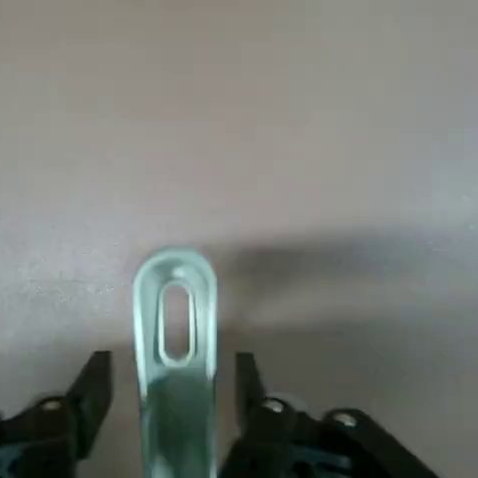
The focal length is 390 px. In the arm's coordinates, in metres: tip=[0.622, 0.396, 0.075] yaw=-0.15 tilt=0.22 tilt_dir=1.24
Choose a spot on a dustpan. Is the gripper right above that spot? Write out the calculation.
Dustpan: pixel (178, 382)
Where the gripper would land: (174, 369)
Gap right in the picture ≈ 0.002 m
Gap up in the picture ≈ -0.004 m
Picture right, in the arm's axes = (cos(yaw), sin(yaw)) = (cos(-0.15), sin(-0.15)) = (0.989, -0.149)
Picture up, in the arm's axes = (-sin(yaw), cos(yaw)) = (0.149, 0.989)
Move = gap right × picture right + gap up × picture up = 0.002 × (0.989, -0.149) + (-0.004) × (0.149, 0.989) = (0.001, -0.004) m
Goal = tip + move = (0.622, 0.396) + (0.001, -0.004) = (0.623, 0.392) m
Distance to move = √(0.001² + (-0.004)²) = 0.004 m
Lined up (within 0.02 m)? 0.004 < 0.02, so yes
